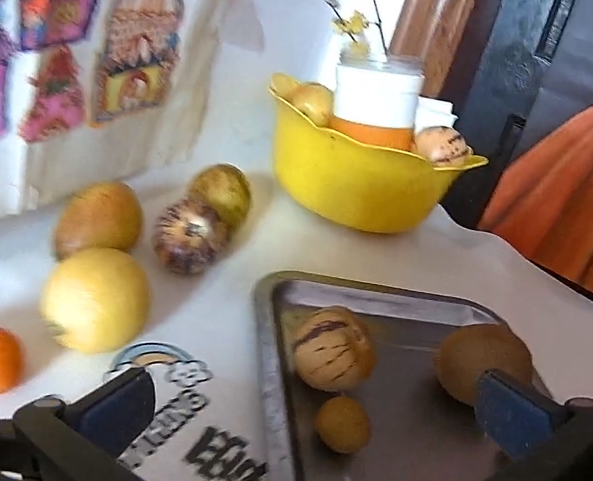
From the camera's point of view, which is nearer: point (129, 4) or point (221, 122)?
point (129, 4)
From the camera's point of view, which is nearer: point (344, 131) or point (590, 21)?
point (344, 131)
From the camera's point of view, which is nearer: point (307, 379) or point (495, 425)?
point (495, 425)
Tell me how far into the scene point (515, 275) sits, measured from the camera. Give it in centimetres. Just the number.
49.6
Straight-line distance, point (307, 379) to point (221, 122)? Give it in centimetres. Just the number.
28.1
